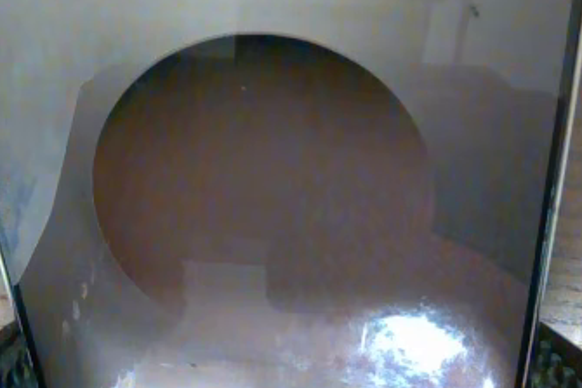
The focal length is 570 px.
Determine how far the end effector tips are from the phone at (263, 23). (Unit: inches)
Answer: roughly 2.3 in
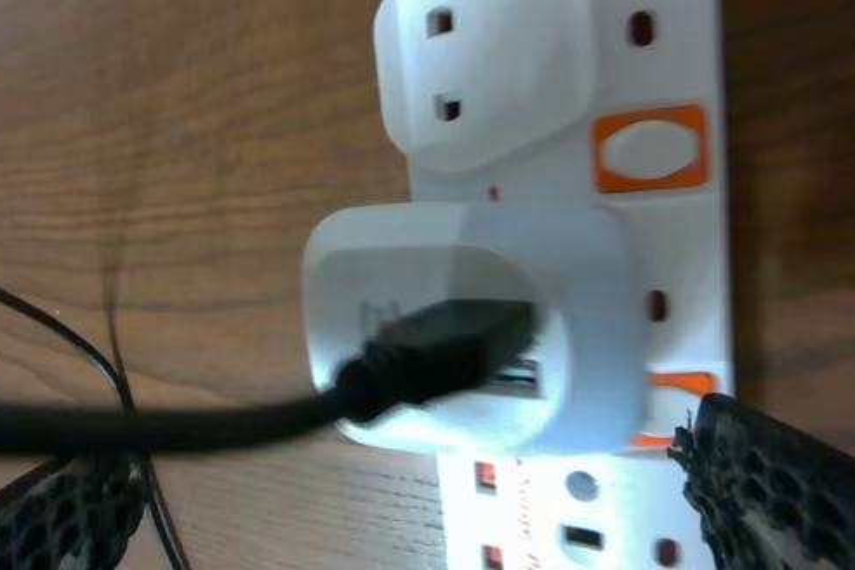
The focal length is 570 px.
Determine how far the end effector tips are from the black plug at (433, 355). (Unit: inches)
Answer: roughly 1.4 in
